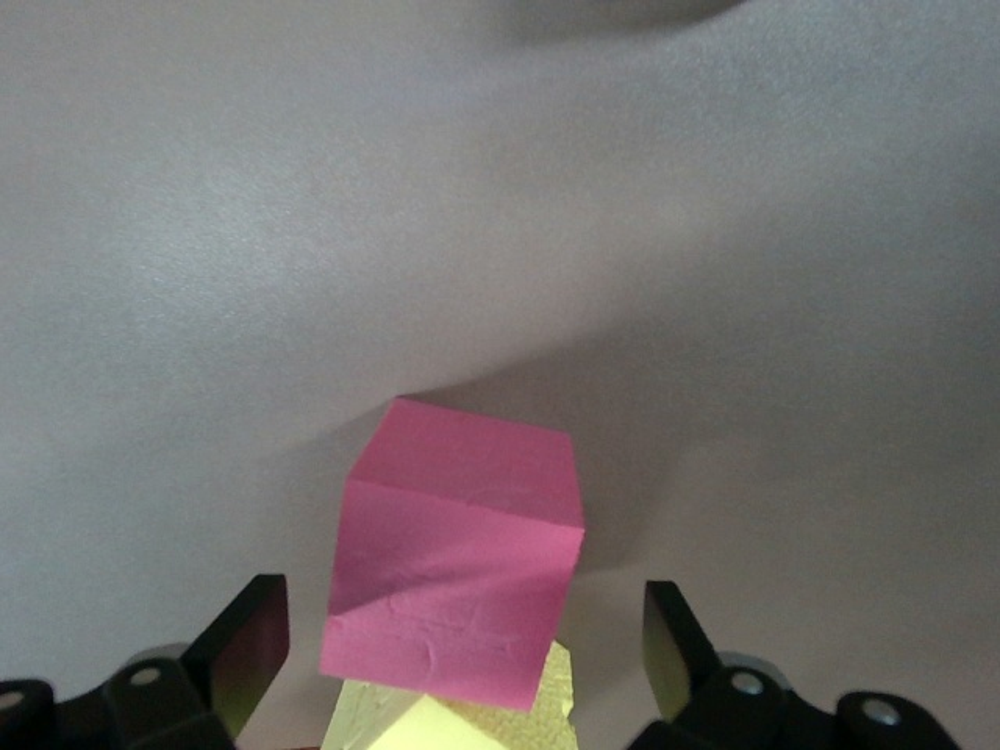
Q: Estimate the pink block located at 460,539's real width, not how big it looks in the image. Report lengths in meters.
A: To fit around the pink block located at 460,539, the fingers should spread 0.059 meters.
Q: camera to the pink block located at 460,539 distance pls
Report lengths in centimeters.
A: Seen from the camera, the pink block located at 460,539 lies at a depth of 15.0 centimeters.
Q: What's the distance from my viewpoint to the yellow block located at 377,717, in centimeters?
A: From where the picture was taken, the yellow block located at 377,717 is about 18.2 centimeters away.
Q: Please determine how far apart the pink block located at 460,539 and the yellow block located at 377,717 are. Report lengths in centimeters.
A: The yellow block located at 377,717 lies at a distance from the pink block located at 460,539 of about 7.5 centimeters.
